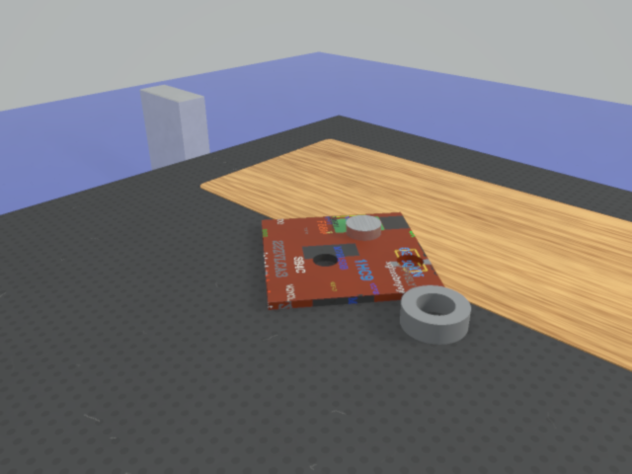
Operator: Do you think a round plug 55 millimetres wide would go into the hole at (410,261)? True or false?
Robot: False
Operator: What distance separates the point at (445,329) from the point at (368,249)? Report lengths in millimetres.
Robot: 145
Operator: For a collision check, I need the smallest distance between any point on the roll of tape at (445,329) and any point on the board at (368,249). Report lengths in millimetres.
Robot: 7
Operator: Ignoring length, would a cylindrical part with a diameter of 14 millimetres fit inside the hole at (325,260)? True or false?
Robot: True
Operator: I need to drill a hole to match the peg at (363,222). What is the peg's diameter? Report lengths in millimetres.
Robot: 37
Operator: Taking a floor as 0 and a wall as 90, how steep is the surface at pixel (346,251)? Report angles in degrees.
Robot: 0
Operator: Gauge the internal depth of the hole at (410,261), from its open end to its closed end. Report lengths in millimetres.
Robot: 7
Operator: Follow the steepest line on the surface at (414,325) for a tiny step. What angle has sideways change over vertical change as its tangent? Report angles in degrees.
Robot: 0
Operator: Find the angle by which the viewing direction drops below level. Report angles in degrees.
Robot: 28
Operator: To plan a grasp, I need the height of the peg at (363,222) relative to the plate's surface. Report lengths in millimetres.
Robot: 11
